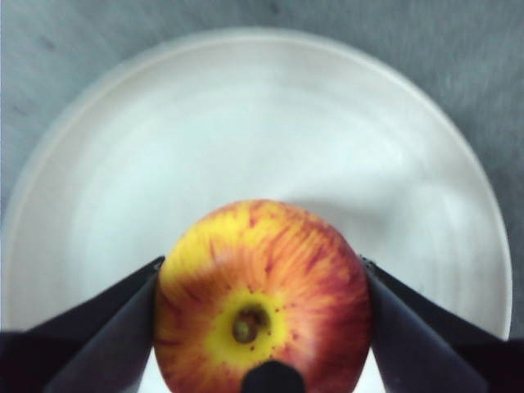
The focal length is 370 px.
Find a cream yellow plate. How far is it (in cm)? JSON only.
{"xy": [246, 122], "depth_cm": 17.3}
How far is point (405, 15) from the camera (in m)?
0.173
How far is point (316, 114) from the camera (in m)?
0.167
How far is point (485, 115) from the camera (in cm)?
16.3
